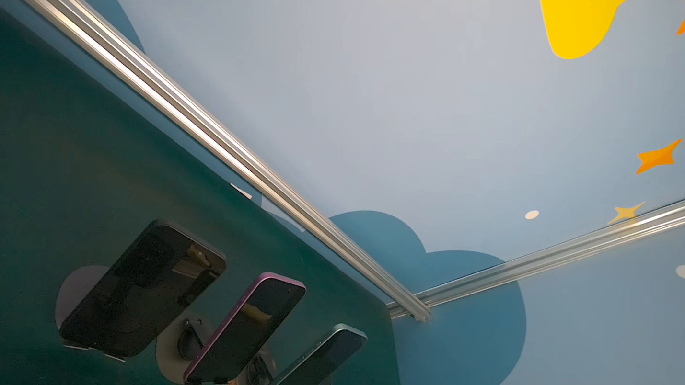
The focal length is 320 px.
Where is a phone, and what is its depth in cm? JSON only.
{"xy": [275, 293], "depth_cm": 32.4}
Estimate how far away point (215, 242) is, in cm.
49.4
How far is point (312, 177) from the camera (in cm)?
58.4
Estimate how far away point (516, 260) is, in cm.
76.9
